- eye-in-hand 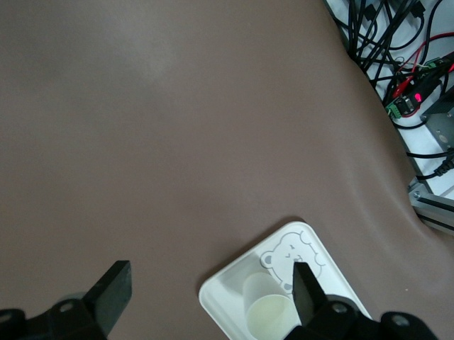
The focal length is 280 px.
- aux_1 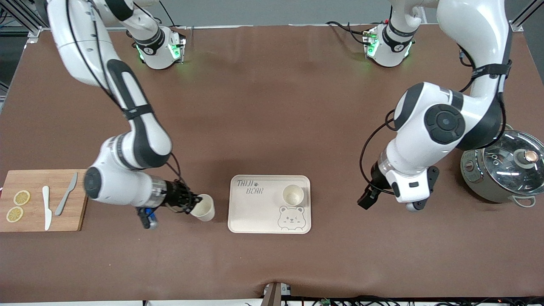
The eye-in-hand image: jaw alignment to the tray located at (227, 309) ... Right by 0.7cm and down by 19.3cm.
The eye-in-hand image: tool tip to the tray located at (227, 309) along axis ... 28.1cm.
